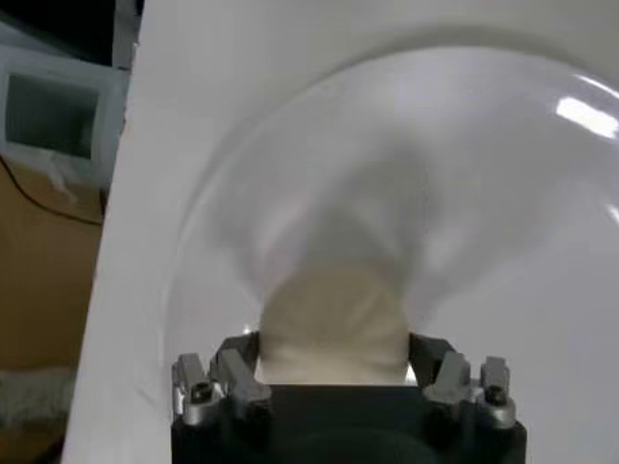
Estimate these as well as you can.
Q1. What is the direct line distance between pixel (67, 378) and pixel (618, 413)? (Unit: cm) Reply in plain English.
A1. Roughly 110.1 centimeters.

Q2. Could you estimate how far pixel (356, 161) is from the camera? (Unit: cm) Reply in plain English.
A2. I'd estimate 24.7 centimeters.

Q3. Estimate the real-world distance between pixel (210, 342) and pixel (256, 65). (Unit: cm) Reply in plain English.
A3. Just about 16.3 centimeters.

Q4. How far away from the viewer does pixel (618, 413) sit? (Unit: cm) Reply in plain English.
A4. Depth: 25.0 centimeters.

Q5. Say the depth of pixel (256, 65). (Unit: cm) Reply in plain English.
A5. I'd estimate 26.0 centimeters.

